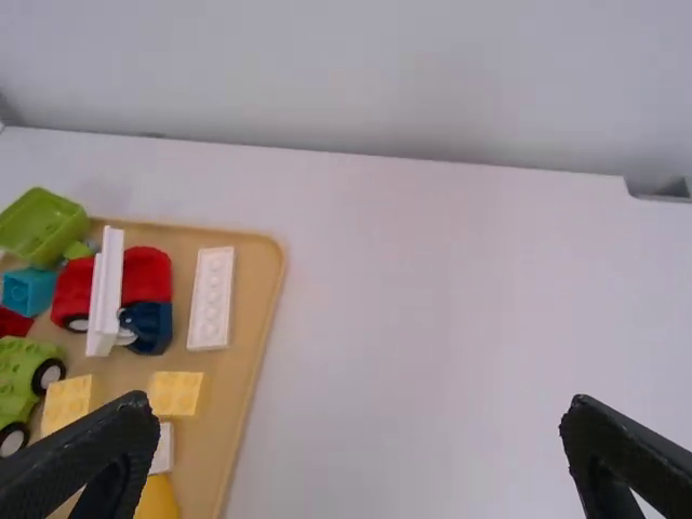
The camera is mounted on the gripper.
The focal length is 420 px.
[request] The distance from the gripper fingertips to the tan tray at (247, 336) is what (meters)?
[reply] ~0.272 meters
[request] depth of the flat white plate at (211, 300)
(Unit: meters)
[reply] ~0.360 meters
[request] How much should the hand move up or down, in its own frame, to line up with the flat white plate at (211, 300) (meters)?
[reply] down by 0.114 meters
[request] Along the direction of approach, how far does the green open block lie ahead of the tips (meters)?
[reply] ~0.291 meters
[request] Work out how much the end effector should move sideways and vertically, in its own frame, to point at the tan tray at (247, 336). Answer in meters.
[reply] left by 0.090 meters; down by 0.136 meters
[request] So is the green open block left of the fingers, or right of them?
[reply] left
